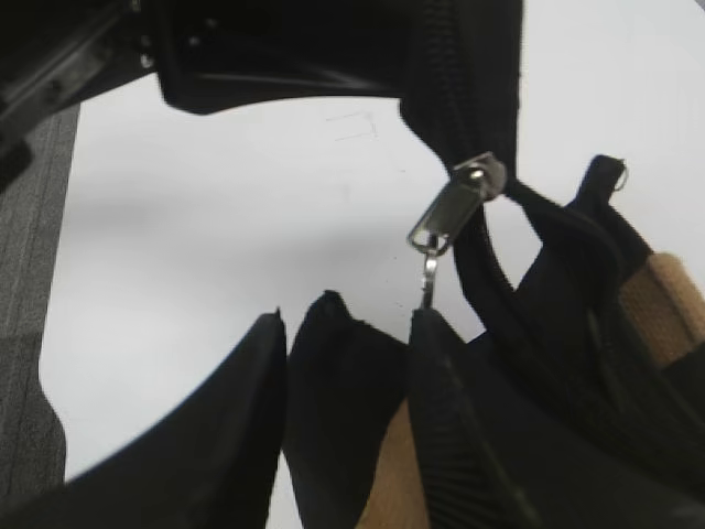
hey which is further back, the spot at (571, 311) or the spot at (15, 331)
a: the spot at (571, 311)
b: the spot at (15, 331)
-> b
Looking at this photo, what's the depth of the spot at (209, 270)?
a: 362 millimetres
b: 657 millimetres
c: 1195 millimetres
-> a
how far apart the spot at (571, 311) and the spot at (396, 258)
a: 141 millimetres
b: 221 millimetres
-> b
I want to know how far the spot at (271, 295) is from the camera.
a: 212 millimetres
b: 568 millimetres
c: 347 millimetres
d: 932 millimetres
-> c
